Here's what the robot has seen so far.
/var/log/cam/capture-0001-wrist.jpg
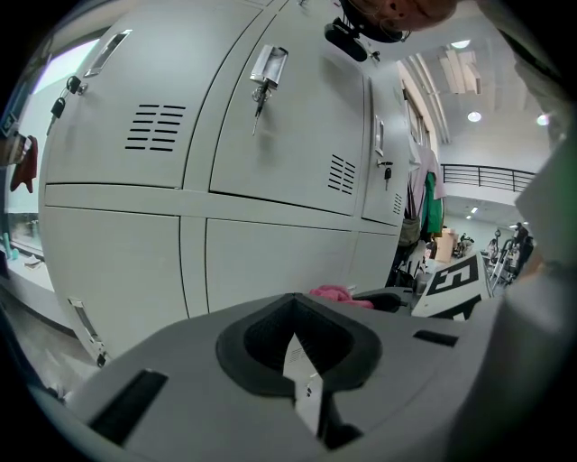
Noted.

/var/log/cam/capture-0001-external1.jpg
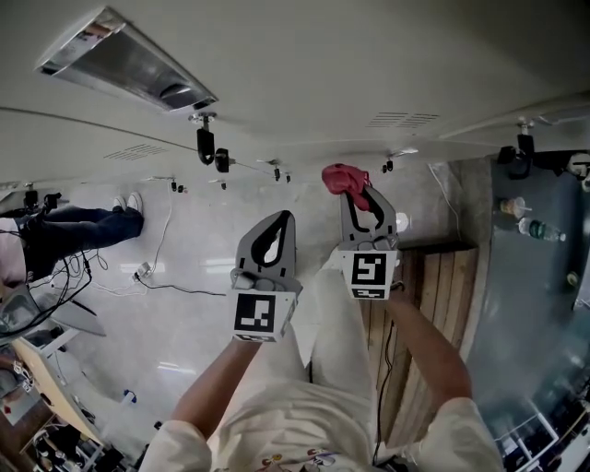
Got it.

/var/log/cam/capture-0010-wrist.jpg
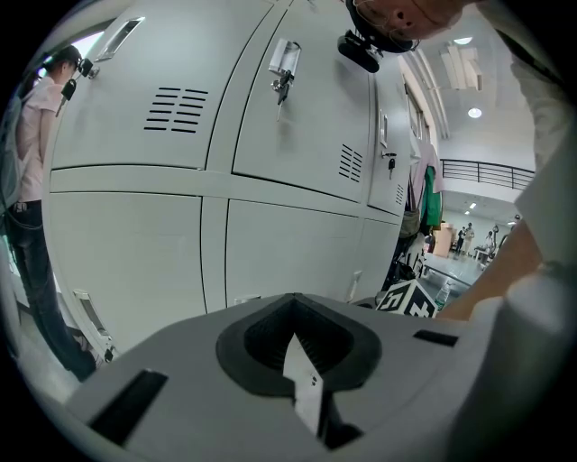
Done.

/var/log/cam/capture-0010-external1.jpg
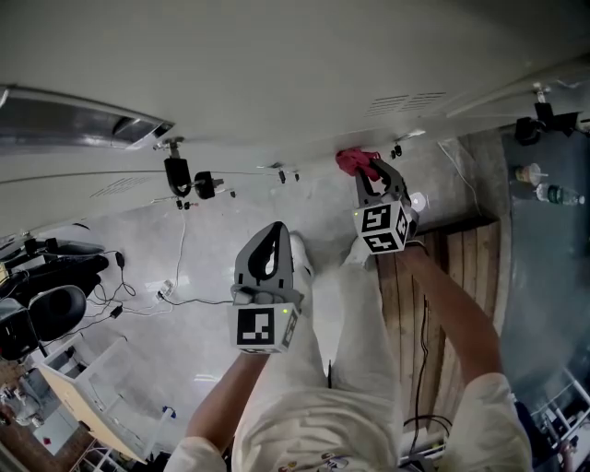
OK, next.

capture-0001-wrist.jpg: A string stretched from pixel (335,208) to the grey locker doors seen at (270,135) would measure 16.1 centimetres.
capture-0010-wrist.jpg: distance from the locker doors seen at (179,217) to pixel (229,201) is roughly 6.2 centimetres
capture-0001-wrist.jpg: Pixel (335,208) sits 24.0 centimetres from the camera.
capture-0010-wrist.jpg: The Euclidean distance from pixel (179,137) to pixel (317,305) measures 21.3 centimetres.
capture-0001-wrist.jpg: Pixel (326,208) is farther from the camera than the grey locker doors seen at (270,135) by 7.0 centimetres.
